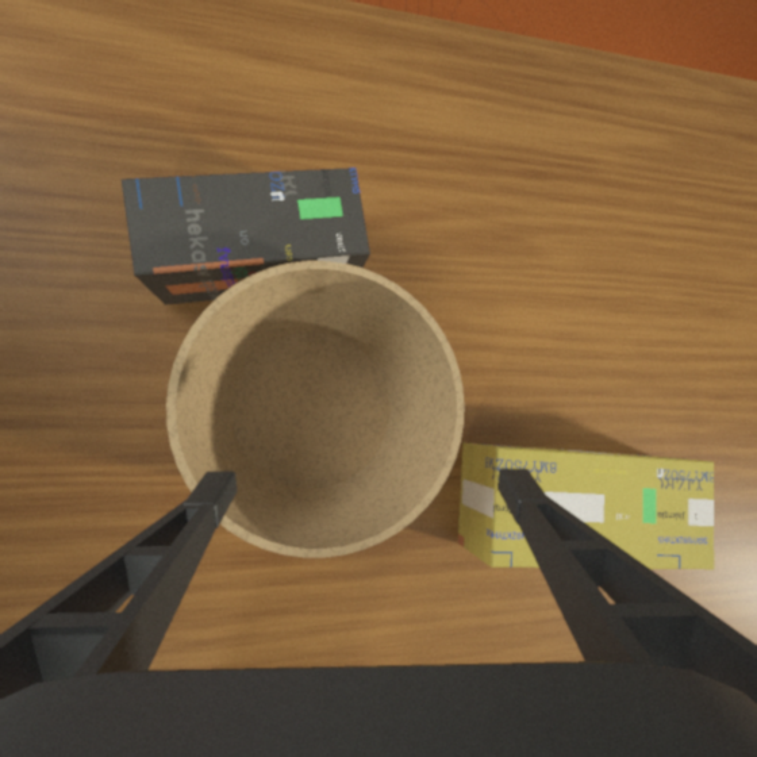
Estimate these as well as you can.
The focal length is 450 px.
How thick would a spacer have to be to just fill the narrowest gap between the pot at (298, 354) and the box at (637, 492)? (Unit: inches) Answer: 1.3 in
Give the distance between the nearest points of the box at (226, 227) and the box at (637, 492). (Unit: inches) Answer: 4.4 in
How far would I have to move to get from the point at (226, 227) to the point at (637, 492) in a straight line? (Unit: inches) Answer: 9.6 in
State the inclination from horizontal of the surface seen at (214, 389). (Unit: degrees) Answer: 77°
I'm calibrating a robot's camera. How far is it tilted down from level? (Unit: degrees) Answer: 77°
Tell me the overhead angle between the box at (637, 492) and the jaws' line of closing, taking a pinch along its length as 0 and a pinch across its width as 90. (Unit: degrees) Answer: 5°
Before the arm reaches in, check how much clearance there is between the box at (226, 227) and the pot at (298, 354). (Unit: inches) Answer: 0.4 in
